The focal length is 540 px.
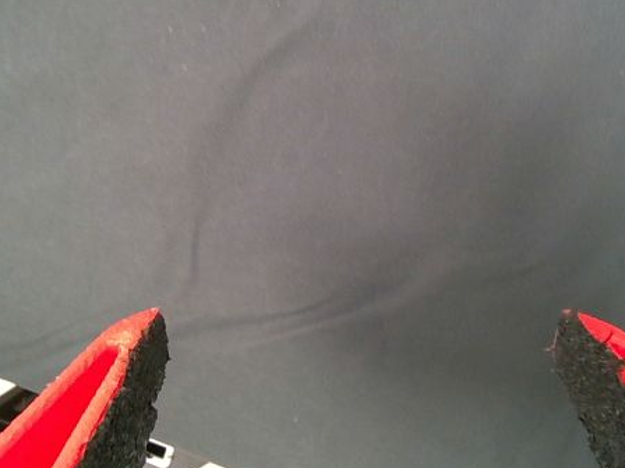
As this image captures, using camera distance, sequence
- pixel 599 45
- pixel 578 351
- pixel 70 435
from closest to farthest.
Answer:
pixel 70 435 < pixel 578 351 < pixel 599 45

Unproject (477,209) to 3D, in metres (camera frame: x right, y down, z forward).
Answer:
(0.057, -0.008, 0.184)

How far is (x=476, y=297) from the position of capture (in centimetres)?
19.4

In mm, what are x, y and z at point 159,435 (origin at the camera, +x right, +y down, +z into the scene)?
(-64, 85, 230)

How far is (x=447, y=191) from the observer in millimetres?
183

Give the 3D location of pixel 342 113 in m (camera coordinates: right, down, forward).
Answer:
(0.010, -0.040, 0.179)

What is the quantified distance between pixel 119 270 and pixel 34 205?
4.0cm

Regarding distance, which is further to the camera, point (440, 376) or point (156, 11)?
point (440, 376)

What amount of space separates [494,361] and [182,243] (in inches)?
4.88

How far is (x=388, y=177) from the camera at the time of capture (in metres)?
0.184

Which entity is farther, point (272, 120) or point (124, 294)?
point (124, 294)

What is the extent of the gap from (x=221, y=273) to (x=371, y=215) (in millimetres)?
61

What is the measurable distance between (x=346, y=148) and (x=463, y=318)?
0.248 feet

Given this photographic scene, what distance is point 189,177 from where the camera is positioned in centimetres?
19.2

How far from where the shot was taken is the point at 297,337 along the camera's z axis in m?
0.208

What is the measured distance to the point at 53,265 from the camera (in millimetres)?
209

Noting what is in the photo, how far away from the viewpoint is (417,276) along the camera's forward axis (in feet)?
0.637

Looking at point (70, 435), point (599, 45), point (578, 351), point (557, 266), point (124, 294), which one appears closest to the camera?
point (70, 435)

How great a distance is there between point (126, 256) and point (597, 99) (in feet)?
0.569

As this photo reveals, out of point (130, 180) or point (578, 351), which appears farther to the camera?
point (130, 180)

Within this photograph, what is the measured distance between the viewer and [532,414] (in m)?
0.207

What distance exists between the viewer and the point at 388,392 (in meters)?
0.211

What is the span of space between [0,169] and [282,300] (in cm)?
11.6
